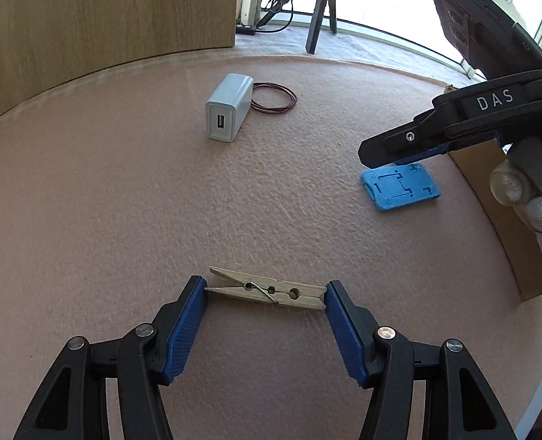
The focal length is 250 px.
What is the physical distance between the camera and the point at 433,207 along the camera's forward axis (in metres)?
0.184

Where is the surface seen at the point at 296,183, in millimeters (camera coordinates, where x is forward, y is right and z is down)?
(169, 17, -25)

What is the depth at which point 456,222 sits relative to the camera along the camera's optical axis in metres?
0.181

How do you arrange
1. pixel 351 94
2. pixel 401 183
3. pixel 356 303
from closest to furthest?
pixel 356 303
pixel 401 183
pixel 351 94

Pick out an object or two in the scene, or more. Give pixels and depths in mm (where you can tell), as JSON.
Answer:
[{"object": "tripod", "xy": [319, 3]}, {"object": "wooden clothespin", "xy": [266, 293], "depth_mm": 115}]

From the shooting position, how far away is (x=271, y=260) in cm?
13.9

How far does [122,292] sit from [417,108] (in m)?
0.385

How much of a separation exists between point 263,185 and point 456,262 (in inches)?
6.56

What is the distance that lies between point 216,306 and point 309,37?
37.6 centimetres

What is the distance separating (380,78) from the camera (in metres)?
0.305

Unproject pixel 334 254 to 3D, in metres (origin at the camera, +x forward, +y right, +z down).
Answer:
(0.147, 0.039, 0.021)

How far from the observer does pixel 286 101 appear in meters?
0.221

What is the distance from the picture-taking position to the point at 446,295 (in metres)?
0.143

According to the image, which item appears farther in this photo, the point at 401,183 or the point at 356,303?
the point at 401,183

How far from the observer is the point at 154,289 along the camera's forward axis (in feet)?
0.390

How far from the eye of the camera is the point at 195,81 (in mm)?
221

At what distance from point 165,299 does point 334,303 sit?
3.35 inches
